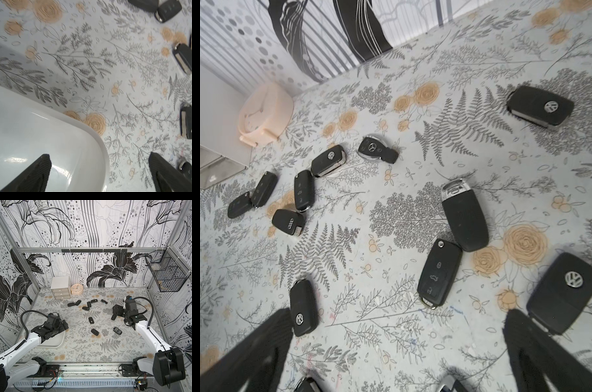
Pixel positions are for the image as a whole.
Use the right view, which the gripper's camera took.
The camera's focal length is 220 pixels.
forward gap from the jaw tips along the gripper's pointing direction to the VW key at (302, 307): 13.5 cm
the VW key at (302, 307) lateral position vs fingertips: 12.7 cm to the left
